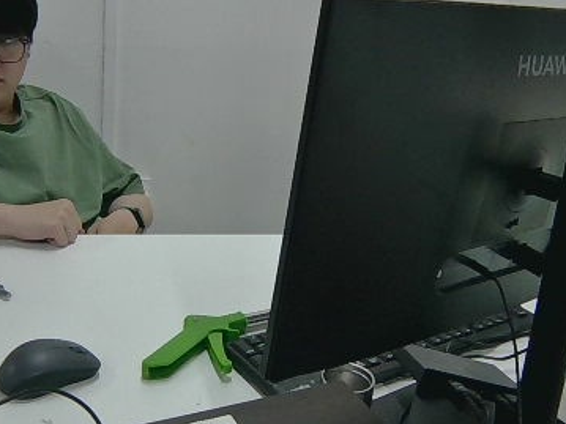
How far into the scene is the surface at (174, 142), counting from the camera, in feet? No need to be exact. 8
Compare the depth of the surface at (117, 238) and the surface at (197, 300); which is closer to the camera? surface at (197, 300)
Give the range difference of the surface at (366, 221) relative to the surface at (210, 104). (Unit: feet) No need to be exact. -6
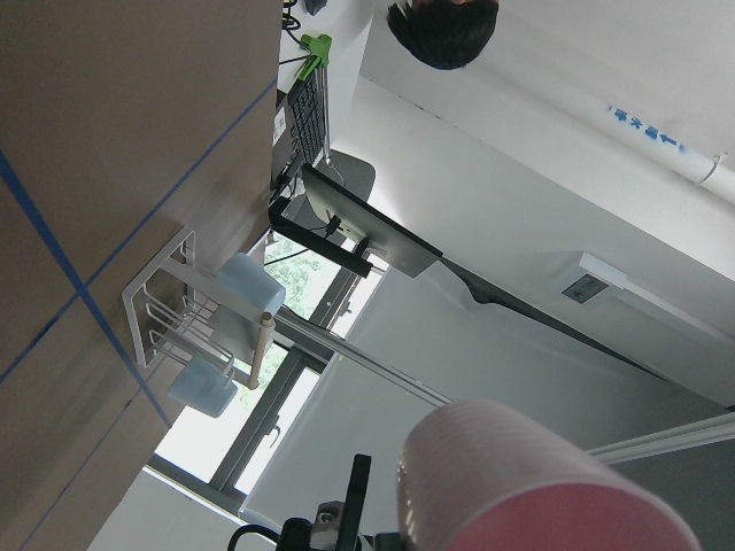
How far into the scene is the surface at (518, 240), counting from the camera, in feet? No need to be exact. 9
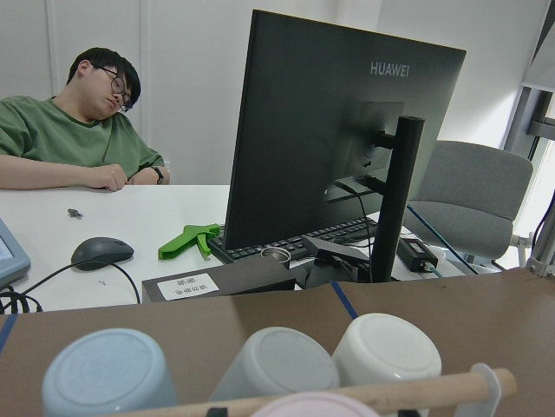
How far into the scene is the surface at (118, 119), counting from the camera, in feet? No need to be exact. 5
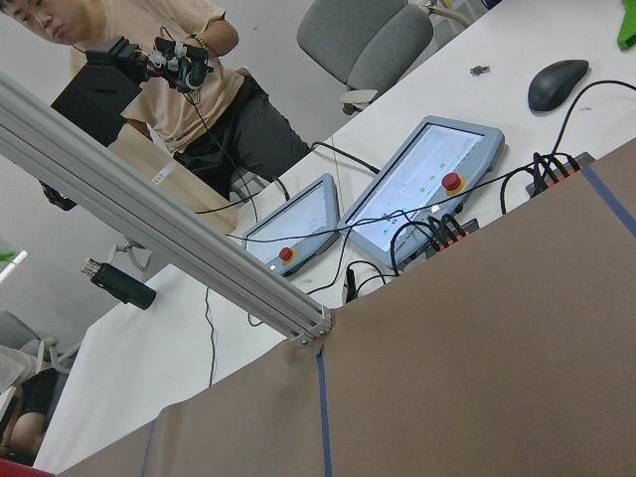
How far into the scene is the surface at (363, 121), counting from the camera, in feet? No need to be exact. 4
